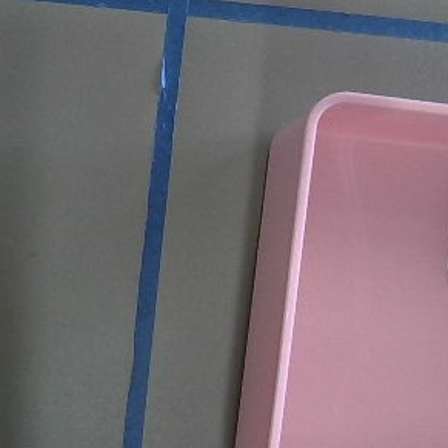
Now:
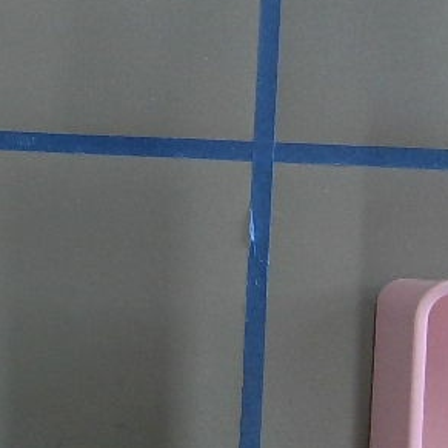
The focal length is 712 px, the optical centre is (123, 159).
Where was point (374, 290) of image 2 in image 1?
[269, 135]
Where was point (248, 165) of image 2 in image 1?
[163, 17]
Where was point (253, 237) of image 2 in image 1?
[164, 85]
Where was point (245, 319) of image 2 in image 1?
[152, 159]
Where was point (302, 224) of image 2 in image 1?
[209, 74]
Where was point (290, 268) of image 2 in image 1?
[195, 114]
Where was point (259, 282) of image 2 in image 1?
[167, 126]
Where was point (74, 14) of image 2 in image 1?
out of view
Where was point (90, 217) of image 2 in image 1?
[10, 59]
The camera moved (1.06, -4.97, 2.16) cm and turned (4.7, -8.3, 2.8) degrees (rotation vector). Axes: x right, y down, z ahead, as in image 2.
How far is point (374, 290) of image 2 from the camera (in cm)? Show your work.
In image 1: (269, 135)
Lens distortion: small
Without the rotation = (269, 135) rotated by (-4.7, 8.3, -2.8) degrees = (381, 184)
Shift in y = 184 − 290 = -106 px
Pixels from centre = 184 − 159 = 25 px
Depth = (focal length × move down − pixels from centre × move ahead) / shift = (712 × (-4.97) − 25 × 2.16) / (-106) = (-3538.64 − 54) / (-106) = -3592.64 / (-106) = 33.9 cm
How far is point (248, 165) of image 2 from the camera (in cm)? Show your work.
In image 1: (163, 17)
Lens distortion: small
Without the rotation = (163, 17) rotated by (-4.7, 8.3, -2.8) degrees = (261, 71)
Shift in y = 71 − 165 = -94 px
Pixels from centre = 71 − 159 = -88 px
Depth = (focal length × move down − pixels from centre × move ahead) / shift = (712 × (-4.97) − (-88) × 2.16) / (-94) = (-3538.64 − (-190.08)) / (-94) = -3348.56 / (-94) = 35.6 cm
